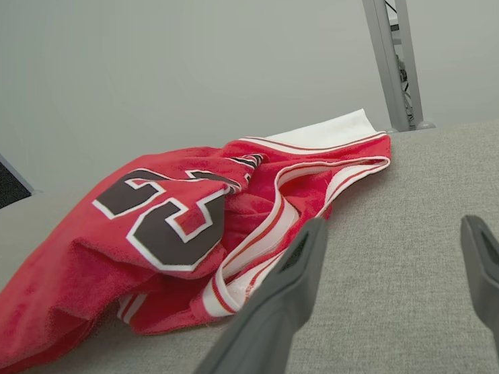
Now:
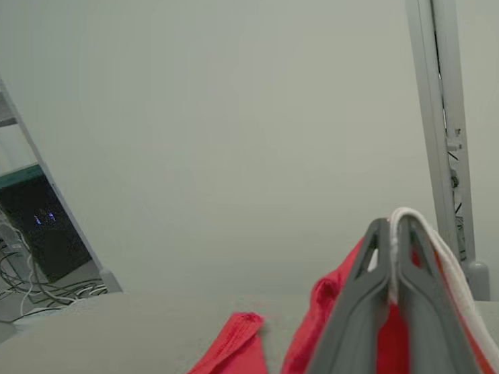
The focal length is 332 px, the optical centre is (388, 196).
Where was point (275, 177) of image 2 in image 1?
[198, 57]
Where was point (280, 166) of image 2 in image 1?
[200, 42]
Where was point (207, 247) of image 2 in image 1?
[141, 151]
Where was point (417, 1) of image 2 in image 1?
out of view
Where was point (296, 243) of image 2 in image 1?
[237, 131]
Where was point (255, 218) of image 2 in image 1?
[185, 108]
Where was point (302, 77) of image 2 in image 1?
out of view
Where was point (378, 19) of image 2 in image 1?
out of view
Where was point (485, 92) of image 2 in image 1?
out of view
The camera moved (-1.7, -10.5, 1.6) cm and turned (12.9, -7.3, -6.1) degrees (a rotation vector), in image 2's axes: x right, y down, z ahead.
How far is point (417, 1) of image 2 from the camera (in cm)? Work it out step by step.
Same point in image 1: out of view, so can't triangulate
Depth by eye ~ 49.0 cm
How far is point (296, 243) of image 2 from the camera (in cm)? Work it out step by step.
Same point in image 1: (237, 131)
Lens distortion: small
With the camera's turn undone = (237, 131) rotated by (-12.9, 7.3, 6.1) degrees = (292, 195)
Parallax in y = 195 - 243 = -48 px
Pixels from centre = 195 - 196 = -1 px
Depth = (focal length * move down - pixels from centre * move ahead) / parallax = (332 * (-10.5) - (-1) * 1.6) / (-48) = (-3486 - (-1.6)) / (-48) = -3484.4 / (-48) = 72.6 cm
